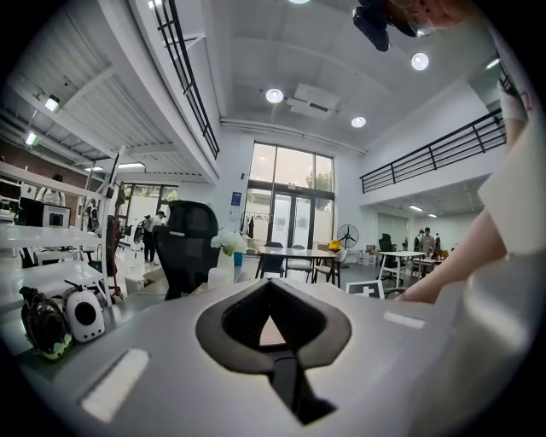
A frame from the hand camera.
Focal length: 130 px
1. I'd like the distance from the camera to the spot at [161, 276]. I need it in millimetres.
1966 mm
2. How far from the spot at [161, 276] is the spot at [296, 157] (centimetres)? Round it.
566 cm
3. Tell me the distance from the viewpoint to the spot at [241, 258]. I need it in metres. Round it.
3.39 m
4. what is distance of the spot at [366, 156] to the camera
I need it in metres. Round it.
4.77 m
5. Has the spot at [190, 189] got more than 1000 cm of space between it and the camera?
No
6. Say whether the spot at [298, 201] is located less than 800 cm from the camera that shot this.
Yes
